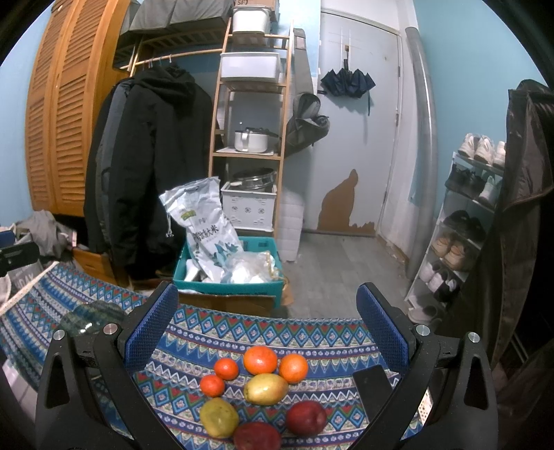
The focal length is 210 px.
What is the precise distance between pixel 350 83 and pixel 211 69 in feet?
3.11

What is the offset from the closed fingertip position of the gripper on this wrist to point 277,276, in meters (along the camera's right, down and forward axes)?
(0.029, 0.125, 0.510)

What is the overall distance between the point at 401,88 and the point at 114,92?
1952mm

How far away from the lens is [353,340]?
0.42 m

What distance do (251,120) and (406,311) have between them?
4.463 ft

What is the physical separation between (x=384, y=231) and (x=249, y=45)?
1.75 metres

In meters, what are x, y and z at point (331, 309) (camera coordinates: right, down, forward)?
(0.327, 0.440, 1.002)

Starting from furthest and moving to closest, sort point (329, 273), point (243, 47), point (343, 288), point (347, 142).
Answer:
point (347, 142) > point (329, 273) > point (343, 288) > point (243, 47)

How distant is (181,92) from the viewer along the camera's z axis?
689 millimetres

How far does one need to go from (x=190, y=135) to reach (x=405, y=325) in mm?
915

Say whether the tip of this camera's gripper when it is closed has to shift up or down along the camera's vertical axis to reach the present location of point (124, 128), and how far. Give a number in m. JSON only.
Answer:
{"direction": "up", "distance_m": 0.363}

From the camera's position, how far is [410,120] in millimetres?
1275

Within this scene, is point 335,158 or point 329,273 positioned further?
point 335,158

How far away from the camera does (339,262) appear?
1414mm

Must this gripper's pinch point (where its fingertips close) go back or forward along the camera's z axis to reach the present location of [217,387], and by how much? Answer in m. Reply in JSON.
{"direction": "forward", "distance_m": 0.154}

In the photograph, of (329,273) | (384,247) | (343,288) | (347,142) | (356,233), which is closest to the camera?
(343,288)

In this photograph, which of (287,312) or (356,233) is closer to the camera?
(287,312)

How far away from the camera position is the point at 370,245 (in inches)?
65.87

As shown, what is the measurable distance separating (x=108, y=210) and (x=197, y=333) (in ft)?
1.74

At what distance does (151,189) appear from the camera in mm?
678

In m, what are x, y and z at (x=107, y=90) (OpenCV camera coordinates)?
(-0.691, -0.574, 0.584)

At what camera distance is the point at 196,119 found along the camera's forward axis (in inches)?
32.49

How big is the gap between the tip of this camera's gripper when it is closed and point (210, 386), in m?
0.31

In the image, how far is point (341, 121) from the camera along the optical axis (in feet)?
4.71

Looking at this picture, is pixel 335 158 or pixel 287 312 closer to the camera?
pixel 287 312

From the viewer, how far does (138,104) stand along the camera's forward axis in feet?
1.84

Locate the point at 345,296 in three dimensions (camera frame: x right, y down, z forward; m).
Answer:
(0.435, 0.407, 1.102)
